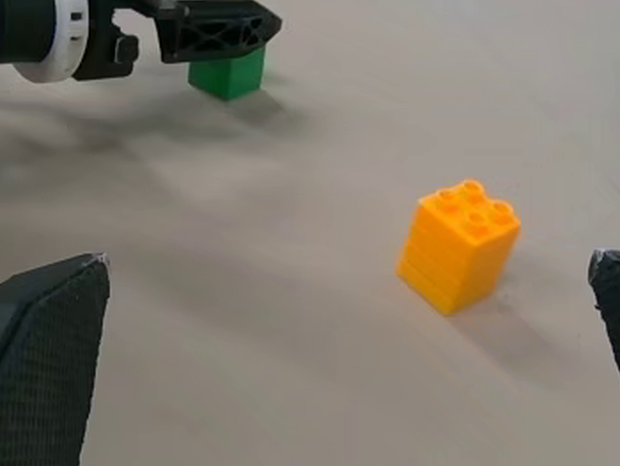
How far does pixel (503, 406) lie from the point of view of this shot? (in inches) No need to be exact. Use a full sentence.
Along the camera's viewing axis, pixel (503, 406) is 10 in out.
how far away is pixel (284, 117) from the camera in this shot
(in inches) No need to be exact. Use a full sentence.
The camera sees pixel (284, 117) at a depth of 15 in.
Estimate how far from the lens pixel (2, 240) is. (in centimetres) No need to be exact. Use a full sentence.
Relative to the camera, pixel (2, 240) sits at a depth of 27 cm.
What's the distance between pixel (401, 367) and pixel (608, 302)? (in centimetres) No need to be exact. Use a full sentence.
Pixel (401, 367) and pixel (608, 302) sit about 16 cm from each other.
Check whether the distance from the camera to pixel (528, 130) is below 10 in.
Nope.
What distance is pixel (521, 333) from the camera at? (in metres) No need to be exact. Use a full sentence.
Measured from the camera, pixel (521, 333) is 0.28 m away.
